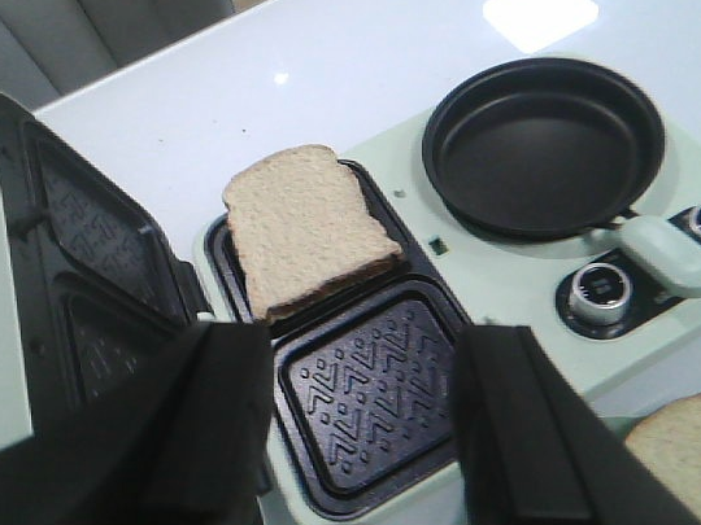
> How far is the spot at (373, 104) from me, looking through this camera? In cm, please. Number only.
60.9
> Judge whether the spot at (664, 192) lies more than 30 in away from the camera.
No
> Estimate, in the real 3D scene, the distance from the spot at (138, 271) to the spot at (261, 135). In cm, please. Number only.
28.0
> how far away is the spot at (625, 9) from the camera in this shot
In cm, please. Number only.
61.0
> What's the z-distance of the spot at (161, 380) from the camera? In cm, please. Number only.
9.3
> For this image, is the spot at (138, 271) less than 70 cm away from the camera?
Yes
